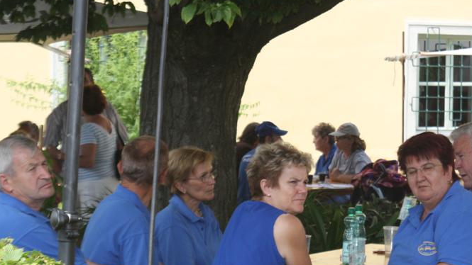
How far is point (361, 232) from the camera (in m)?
10.935
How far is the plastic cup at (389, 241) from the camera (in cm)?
1109.5
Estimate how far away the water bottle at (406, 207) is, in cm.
1171.5
